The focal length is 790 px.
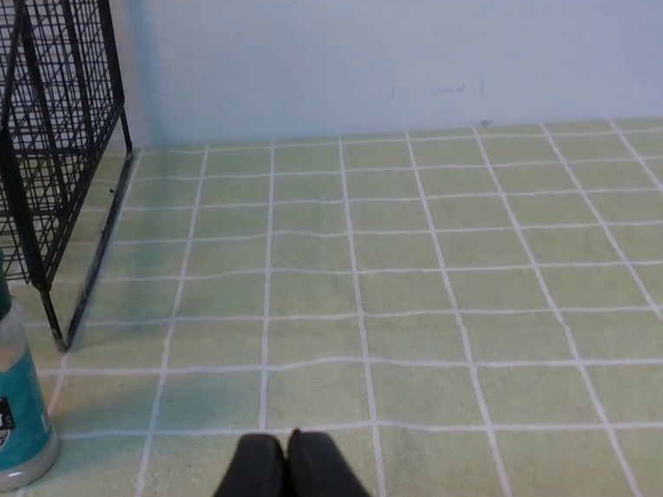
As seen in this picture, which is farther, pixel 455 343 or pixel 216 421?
pixel 455 343

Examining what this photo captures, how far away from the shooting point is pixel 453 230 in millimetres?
479

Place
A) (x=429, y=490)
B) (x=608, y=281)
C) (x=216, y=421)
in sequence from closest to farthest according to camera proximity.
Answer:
1. (x=429, y=490)
2. (x=216, y=421)
3. (x=608, y=281)

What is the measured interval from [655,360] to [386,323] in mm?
124

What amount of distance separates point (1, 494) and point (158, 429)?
0.226 ft

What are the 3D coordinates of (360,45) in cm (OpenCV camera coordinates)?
(2.0, -14.3, 56.8)

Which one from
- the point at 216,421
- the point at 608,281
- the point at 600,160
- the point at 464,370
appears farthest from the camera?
the point at 600,160

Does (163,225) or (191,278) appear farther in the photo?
(163,225)

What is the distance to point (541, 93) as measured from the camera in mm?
603

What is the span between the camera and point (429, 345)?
0.39 m

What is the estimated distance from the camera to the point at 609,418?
34.6cm

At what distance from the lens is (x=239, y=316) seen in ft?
1.33

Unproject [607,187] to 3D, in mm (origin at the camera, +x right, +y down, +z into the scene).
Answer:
(175, -38, 525)

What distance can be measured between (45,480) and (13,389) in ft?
0.16

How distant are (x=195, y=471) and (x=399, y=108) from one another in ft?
1.17

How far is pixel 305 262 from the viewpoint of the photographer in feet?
1.47

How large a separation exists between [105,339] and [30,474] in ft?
0.31

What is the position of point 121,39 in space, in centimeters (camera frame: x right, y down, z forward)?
(-14.7, -14.6, 54.6)

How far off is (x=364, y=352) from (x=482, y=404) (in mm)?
61

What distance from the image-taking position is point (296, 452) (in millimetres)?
105

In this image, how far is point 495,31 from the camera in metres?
0.57

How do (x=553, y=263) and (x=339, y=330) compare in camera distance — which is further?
(x=553, y=263)

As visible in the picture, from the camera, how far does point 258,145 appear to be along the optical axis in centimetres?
58.8
